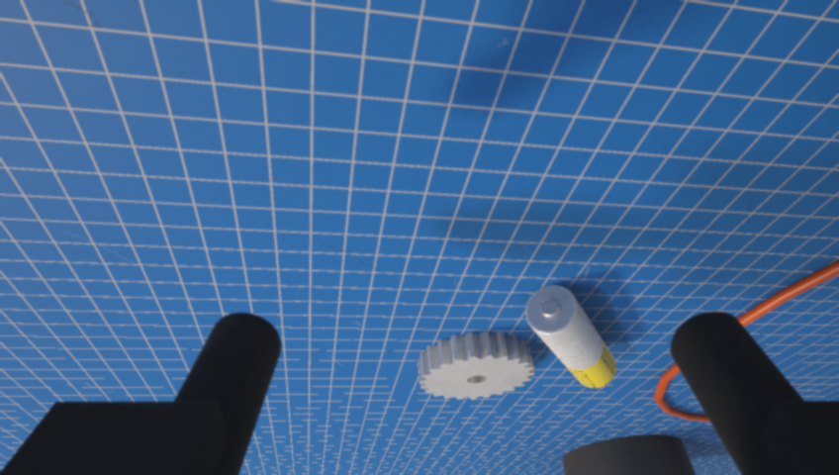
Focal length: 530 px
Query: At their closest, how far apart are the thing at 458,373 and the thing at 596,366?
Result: 0.012 meters.
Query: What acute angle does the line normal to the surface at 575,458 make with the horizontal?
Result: 4°.
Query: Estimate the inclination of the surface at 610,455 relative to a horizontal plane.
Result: 86°.
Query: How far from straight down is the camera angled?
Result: 54°.
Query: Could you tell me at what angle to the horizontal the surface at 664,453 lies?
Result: 87°.
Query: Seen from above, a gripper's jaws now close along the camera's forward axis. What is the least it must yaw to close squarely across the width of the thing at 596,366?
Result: 61°.
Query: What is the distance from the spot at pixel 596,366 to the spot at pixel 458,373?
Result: 0.055 meters.
